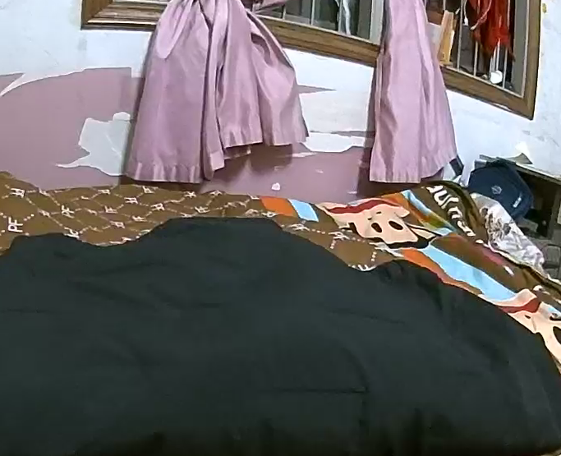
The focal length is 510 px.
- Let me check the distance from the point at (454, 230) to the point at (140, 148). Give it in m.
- 0.86 m
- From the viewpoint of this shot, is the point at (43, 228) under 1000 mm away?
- yes
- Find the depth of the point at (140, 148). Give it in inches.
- 48 in
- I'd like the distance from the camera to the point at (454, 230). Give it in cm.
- 137 cm
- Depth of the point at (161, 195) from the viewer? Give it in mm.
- 1161 mm
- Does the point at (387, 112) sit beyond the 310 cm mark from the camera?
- no
